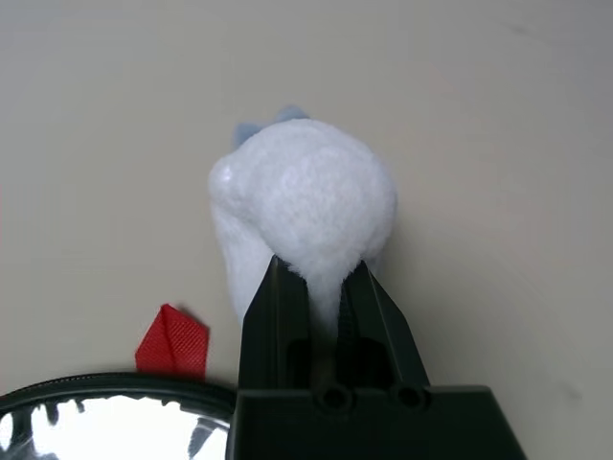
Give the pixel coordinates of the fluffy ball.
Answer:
[302,206]

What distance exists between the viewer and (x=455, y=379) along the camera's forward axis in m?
0.167

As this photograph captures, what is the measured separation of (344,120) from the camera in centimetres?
21.1

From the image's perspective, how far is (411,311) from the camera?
17.8 cm

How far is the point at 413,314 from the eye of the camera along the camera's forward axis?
178 millimetres

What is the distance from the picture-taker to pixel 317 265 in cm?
11.3

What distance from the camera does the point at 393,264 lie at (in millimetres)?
187
